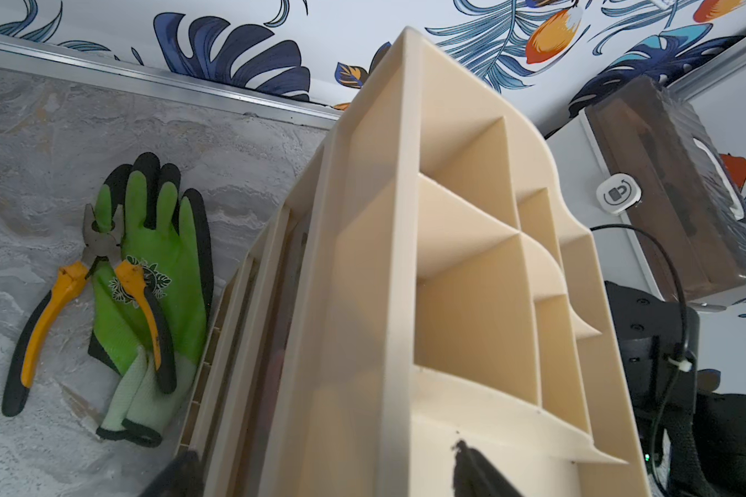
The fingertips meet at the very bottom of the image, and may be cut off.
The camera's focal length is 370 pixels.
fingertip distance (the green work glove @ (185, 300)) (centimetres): 26.5
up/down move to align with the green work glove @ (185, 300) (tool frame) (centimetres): down: 8.8
